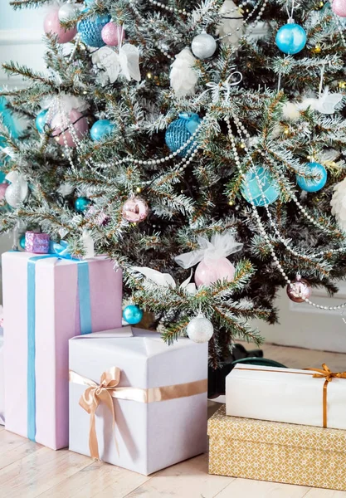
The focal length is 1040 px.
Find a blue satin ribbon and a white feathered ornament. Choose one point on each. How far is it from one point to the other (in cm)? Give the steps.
Blue satin ribbon: pixel (31, 319), depth ≈ 221.8 cm
White feathered ornament: pixel (183, 74), depth ≈ 221.4 cm
Gap in the image plane ≈ 61.3 cm
Depth gap = 221.8 - 221.4 = 0.4 cm
Distance = sqrt(gap in the image plane^2 + depth gap^2) = sqrt(61.3^2 + 0.4^2) = 61.3 cm
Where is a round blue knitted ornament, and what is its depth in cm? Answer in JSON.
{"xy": [182, 133], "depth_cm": 222.4}
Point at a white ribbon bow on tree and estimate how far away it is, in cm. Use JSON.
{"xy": [210, 250], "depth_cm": 224.5}
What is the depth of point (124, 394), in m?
2.07
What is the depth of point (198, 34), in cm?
225.4
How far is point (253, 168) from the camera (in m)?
2.17
